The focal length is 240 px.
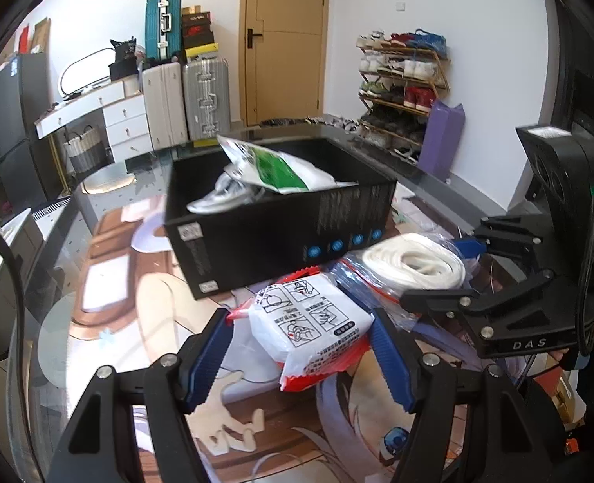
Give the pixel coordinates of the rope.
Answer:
[415,262]

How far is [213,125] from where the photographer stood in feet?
5.291

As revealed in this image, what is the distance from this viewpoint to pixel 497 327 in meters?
0.084

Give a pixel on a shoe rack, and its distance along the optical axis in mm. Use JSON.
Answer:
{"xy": [403, 85], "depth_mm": 1321}

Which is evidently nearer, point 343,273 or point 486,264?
point 343,273

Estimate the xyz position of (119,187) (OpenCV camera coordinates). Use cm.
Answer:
(-31.8, -9.9, 33.7)

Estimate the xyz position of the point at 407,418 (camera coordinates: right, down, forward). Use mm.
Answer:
(66, 106, 105)

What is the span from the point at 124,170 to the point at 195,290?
0.422 metres

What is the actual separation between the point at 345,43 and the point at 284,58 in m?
0.625

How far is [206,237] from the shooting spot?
0.141 m

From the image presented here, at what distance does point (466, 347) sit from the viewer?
0.137 metres

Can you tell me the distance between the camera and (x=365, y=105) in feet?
5.794

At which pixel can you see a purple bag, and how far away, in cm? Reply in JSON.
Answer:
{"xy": [443, 140], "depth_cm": 113.2}

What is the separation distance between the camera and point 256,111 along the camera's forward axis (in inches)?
85.16

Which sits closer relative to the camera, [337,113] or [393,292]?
[393,292]

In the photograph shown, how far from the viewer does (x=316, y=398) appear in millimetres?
119

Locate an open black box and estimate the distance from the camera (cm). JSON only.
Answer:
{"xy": [279, 230], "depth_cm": 16.1}

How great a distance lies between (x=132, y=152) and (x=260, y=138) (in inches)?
61.00

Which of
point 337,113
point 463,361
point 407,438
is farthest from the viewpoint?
point 337,113

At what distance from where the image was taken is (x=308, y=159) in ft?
0.857

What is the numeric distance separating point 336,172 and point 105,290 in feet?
0.867
